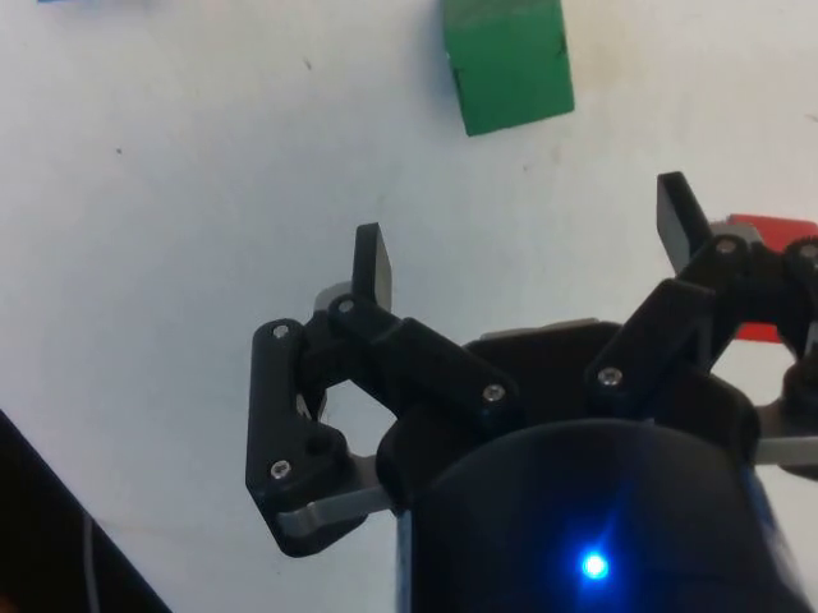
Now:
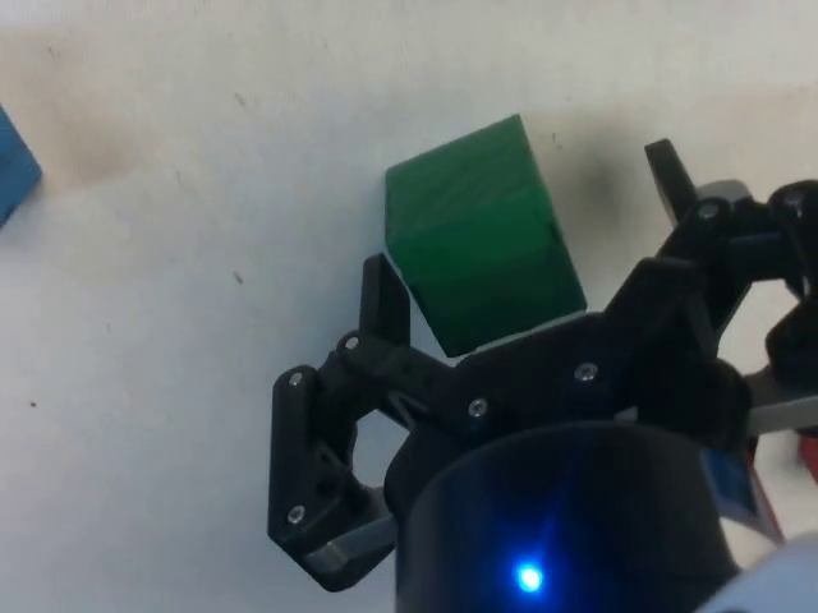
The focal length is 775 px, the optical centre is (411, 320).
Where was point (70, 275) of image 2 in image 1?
[180, 40]
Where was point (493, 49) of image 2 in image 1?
out of view
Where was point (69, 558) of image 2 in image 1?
[114, 303]
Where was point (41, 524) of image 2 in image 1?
[99, 266]
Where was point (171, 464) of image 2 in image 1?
[220, 226]
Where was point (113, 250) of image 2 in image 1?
[218, 24]
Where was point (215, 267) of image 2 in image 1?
[294, 52]
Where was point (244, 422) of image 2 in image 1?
[287, 196]
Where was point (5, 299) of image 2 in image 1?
[123, 52]
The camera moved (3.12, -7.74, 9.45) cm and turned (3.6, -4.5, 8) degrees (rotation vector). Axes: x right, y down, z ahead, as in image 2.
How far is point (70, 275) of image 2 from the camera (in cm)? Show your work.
In image 1: (180, 40)
Lens distortion: small
With the camera's turn undone = (180, 40) rotated by (-3.6, 4.5, -8) degrees = (217, 128)
Parallax in x = 217 − 70 = 147 px
Pixels from centre = 217 − 411 = -194 px
Depth = (focal length × move right − pixels from centre × move ahead) ÷ parallax = (775 × 3.12 − (-194) × 9.45) ÷ 147 = (2418 − (-1833.3)) ÷ 147 = 4251.3 ÷ 147 = 28.9 cm
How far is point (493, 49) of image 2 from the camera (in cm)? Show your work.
In image 1: out of view, so can't triangulate
Depth by eye ≈ 24.3 cm
